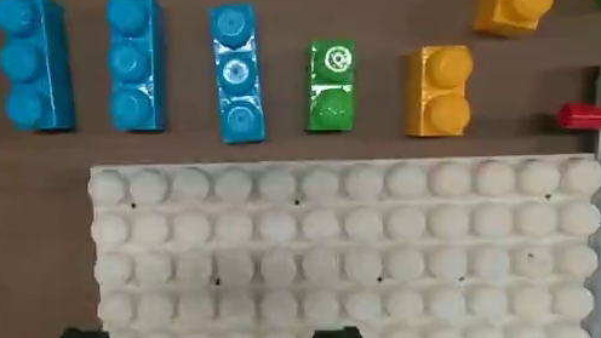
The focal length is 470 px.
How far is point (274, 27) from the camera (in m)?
0.361
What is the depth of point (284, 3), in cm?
35.8
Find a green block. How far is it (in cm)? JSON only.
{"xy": [332, 57], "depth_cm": 30.9}
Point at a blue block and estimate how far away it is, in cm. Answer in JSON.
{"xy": [34, 58], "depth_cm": 31.8}
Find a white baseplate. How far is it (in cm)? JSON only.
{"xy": [459, 263], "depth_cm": 34.5}
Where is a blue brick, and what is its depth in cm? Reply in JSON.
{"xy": [133, 15], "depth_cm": 31.2}
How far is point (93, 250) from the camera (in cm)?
39.0
